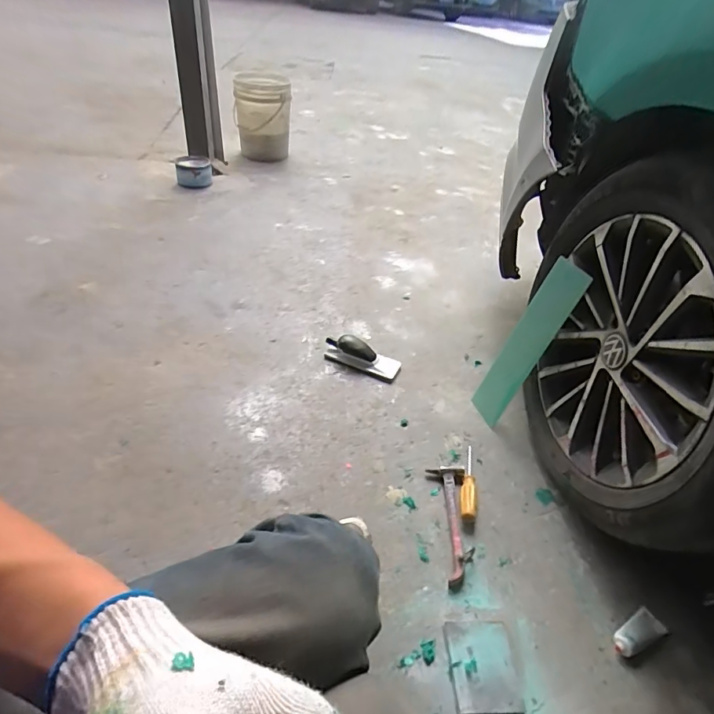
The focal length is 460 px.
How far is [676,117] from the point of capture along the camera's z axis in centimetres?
64.0

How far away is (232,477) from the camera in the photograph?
0.905 m

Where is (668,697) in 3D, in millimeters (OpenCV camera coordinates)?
(456, 499, 670)

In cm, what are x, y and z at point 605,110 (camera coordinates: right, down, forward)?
(42.0, -41.7, 77.3)

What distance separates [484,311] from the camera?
1.432 m

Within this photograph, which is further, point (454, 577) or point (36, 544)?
point (454, 577)

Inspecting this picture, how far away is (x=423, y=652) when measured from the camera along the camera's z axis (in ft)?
2.265

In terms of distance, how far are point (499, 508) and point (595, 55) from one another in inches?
34.31

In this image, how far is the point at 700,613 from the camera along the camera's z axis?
76.8 cm

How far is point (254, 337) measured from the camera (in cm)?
122.4

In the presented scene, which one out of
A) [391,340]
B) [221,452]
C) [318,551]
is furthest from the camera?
[391,340]

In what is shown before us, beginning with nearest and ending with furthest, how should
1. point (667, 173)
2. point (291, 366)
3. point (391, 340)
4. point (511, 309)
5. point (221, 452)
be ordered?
point (667, 173), point (221, 452), point (291, 366), point (391, 340), point (511, 309)

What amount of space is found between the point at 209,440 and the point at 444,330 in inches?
27.93

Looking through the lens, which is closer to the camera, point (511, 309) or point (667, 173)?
point (667, 173)

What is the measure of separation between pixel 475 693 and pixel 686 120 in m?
0.853

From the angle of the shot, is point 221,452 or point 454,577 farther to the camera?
point 221,452

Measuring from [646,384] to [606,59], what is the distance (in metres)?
0.558

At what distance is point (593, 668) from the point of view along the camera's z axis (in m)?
0.691

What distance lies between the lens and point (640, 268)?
72.5cm

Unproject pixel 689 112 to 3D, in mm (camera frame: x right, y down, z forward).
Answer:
(453, -333, 623)

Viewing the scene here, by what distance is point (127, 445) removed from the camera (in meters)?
0.942

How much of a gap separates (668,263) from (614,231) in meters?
0.131

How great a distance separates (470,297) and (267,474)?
2.808ft
